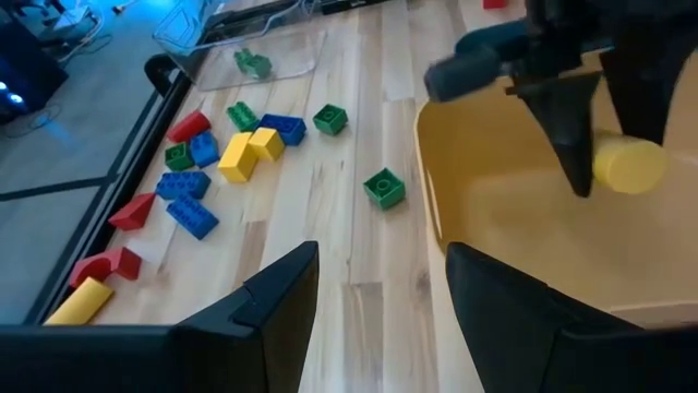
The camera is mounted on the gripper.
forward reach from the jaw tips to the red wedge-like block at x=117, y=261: 241 millimeters
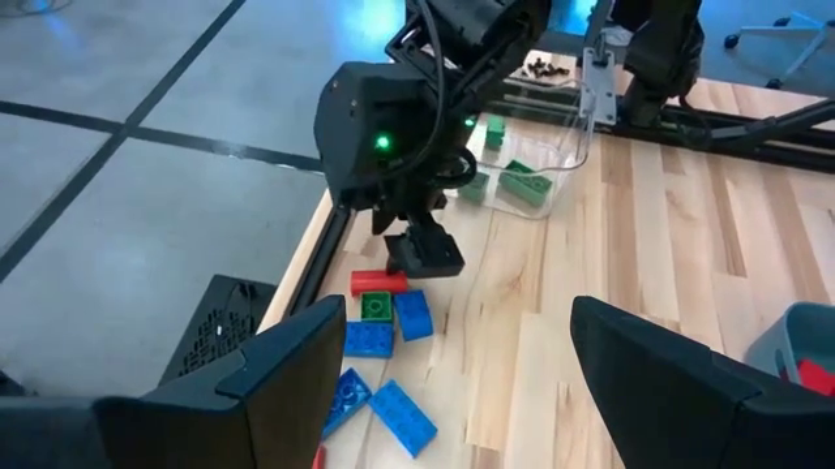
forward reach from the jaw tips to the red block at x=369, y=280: 320 millimeters
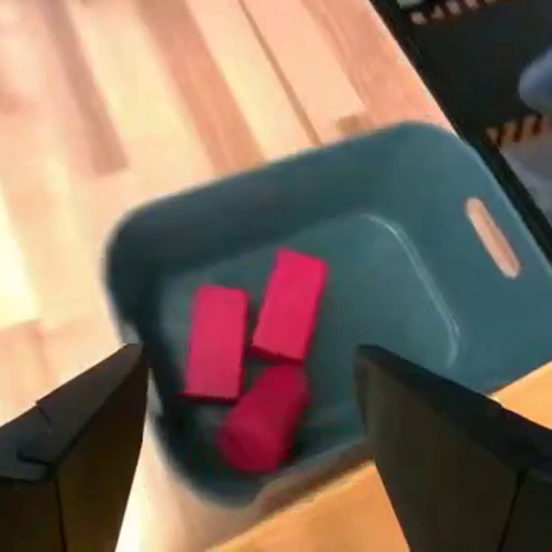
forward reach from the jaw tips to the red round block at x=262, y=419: 122 millimeters
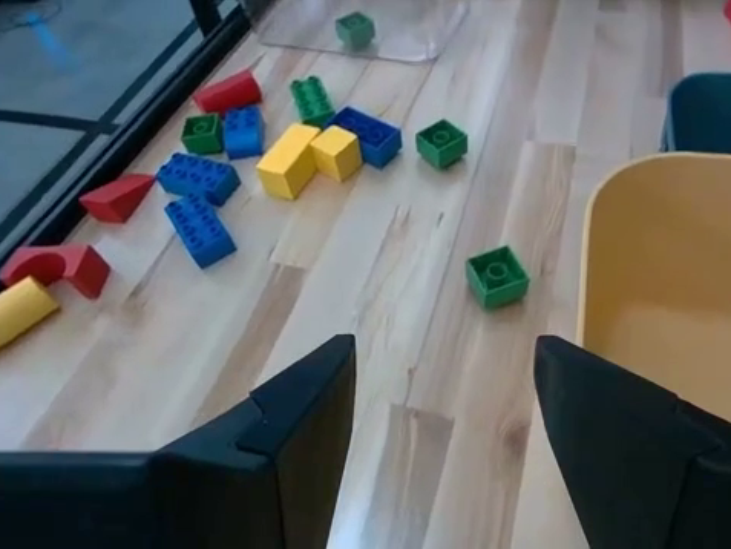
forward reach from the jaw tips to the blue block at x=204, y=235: 269 millimeters
